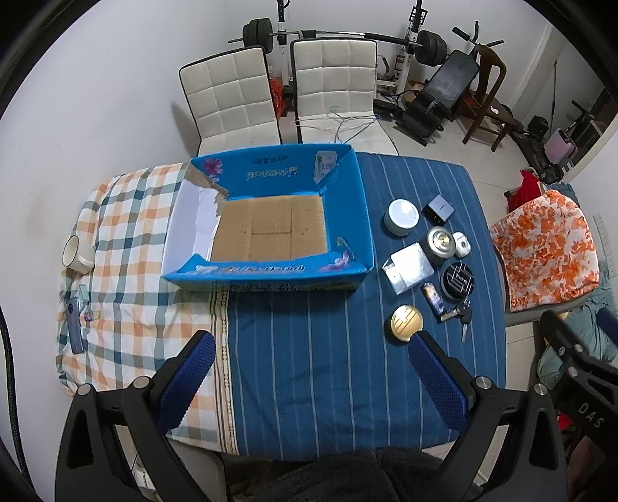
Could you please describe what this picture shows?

The picture shows a table covered with striped and checked cloths, on which an open box and a group of small objects rest, with two white chairs and gym equipment behind it and dark gripper arms in the foreground.

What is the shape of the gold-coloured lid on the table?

The gold-coloured lid is round.

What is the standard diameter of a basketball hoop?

A standard basketball hoop has an inner diameter of 18 inches, or about 46 centimetres.

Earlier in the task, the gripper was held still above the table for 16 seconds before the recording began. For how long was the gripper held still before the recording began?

For 16 seconds.

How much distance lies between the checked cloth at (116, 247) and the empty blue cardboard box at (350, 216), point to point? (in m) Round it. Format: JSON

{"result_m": 0.60}

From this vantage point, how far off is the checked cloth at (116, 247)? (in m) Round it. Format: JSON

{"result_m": 0.48}

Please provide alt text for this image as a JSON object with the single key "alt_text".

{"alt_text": "A robotic gripper above a cloth-covered table holding an open blue box and several small items, with exercise equipment in the background."}

